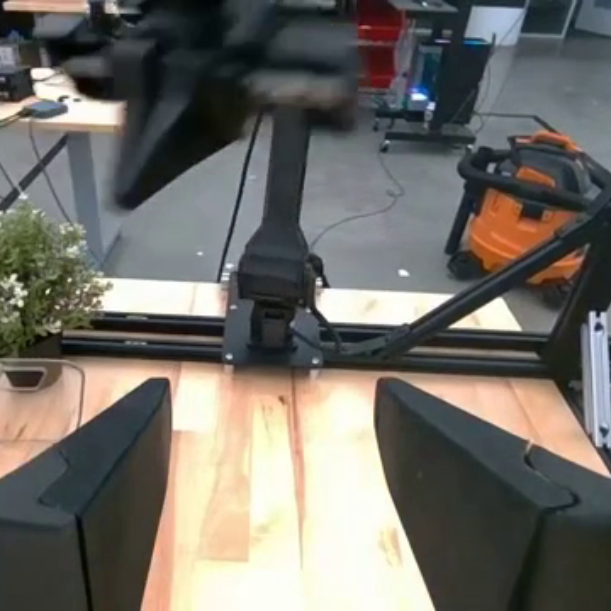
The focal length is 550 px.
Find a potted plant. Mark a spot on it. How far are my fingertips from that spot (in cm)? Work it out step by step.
Where the fingertips would meet: at (277, 406), depth ≈ 11.0 cm
Potted plant: at (12, 285), depth ≈ 53.8 cm
Forward = object depth − fingertip depth = 53.8 − 11.0 = 42.8 cm
Right of the fingertips ≈ -22.0 cm
Down from the fingertips ≈ -4.3 cm
Straight-line distance = √(forward² + right² + down²) = √(42.8² + (-22.0)² + (-4.3)²) = 48.3 cm
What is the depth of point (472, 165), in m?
2.40
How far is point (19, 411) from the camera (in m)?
0.63
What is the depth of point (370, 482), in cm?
56.4
